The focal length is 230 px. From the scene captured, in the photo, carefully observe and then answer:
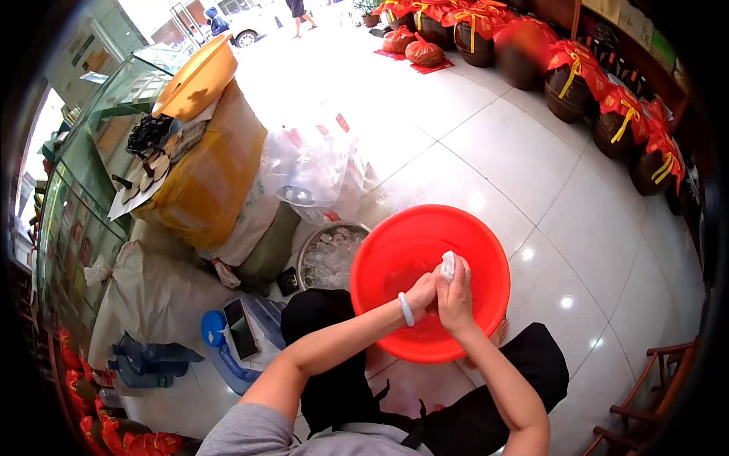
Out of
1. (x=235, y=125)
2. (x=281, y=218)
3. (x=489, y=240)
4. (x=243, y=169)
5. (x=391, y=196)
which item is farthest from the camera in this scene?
(x=391, y=196)

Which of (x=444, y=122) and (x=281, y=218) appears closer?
(x=281, y=218)

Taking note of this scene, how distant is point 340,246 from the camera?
2.584 ft

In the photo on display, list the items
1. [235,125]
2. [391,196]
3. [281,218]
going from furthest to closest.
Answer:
1. [391,196]
2. [281,218]
3. [235,125]

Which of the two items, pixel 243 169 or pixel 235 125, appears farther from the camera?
pixel 243 169

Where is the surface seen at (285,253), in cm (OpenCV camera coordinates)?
(-30.9, 9.8, 89.1)

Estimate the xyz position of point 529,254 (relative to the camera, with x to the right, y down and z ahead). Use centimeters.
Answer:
(60.5, 9.6, 68.7)

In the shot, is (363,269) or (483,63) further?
(483,63)

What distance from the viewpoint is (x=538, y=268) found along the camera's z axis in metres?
0.658

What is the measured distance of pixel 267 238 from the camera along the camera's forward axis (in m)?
0.810

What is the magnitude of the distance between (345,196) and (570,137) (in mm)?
1232

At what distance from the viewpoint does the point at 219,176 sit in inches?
20.06

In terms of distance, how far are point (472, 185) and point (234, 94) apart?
925 mm

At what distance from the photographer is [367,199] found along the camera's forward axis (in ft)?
3.149

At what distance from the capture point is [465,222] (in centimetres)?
51.1

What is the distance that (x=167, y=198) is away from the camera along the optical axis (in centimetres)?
40.2

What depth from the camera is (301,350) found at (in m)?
0.301

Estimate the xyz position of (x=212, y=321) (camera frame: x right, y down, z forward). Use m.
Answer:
(-0.417, 0.258, 0.513)

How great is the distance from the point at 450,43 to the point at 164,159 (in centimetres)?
167.3

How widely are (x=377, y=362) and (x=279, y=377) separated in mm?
511

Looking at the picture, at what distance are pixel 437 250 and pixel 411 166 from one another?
0.404 meters

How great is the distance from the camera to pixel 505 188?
0.834 meters

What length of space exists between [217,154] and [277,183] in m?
0.304
